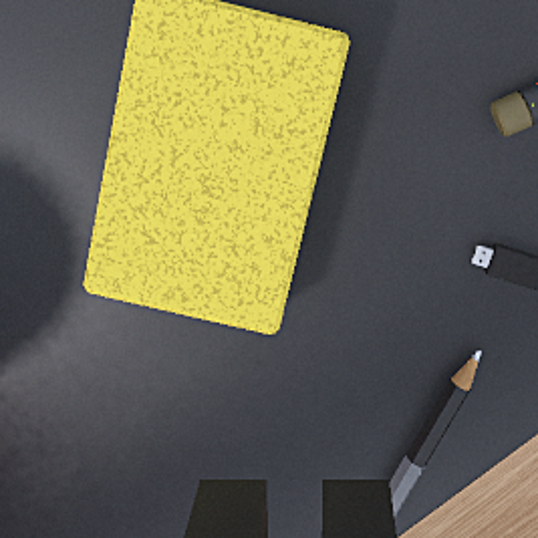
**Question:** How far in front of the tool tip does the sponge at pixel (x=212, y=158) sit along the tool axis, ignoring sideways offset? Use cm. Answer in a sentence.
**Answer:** Projected onto the approach axis, the distance from the fingertips to the sponge at pixel (x=212, y=158) comes to 13.2 cm.

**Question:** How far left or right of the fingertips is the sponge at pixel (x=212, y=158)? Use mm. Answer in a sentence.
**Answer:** Taken left-right from the claw, the sponge at pixel (x=212, y=158) is located 35 mm left.

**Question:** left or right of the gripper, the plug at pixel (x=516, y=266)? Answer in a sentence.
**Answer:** The plug at pixel (x=516, y=266) is positioned to the gripper's right.

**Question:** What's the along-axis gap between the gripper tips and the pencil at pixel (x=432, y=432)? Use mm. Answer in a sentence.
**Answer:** In the gripper's forward direction, the gap from the tips to the pencil at pixel (x=432, y=432) measures 151 mm.

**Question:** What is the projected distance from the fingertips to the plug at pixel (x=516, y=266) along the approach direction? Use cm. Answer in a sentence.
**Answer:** Measured along the approach axis, the fingertips are short of the plug at pixel (x=516, y=266) by 15.4 cm.

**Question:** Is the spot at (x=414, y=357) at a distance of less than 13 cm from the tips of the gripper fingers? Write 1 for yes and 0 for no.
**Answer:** 0

